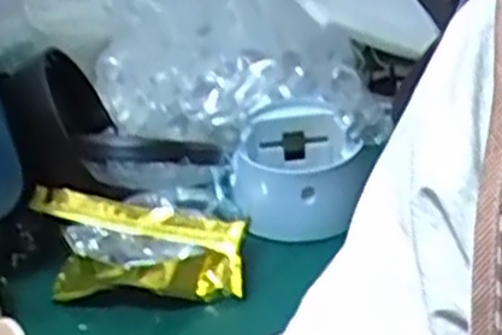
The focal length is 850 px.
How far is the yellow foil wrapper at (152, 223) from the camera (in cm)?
61.0
